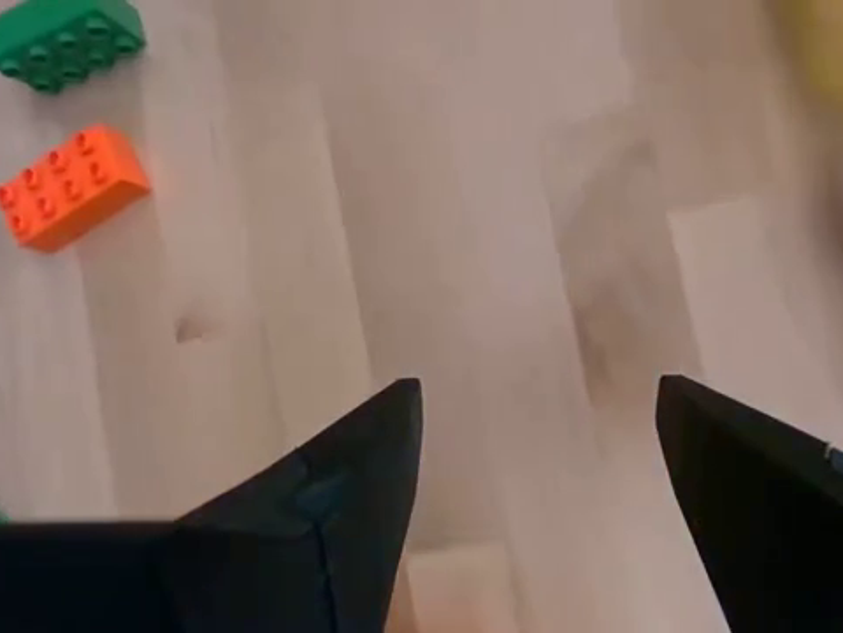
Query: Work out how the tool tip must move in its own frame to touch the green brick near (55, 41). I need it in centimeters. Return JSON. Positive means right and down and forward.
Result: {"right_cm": -21, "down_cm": -8, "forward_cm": 20}
